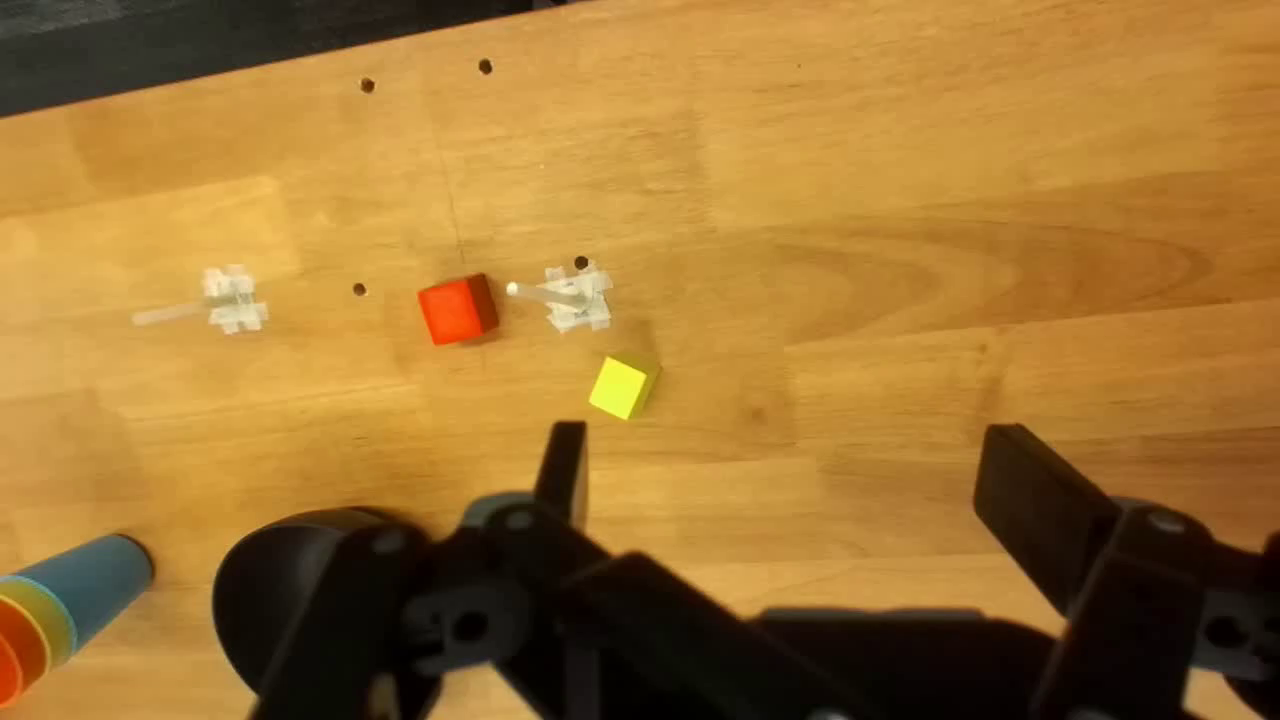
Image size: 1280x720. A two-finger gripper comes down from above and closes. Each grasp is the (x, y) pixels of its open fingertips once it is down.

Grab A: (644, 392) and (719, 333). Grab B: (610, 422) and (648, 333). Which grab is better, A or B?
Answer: B

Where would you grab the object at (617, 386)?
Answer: [[591, 362], [665, 395]]

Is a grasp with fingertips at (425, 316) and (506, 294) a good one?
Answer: Yes

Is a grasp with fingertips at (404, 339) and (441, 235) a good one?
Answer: No

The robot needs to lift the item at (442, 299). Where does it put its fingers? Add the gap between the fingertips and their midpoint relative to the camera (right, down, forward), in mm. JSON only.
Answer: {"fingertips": [[443, 357], [490, 254]], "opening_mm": 81, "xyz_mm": [-118, -38, 490]}

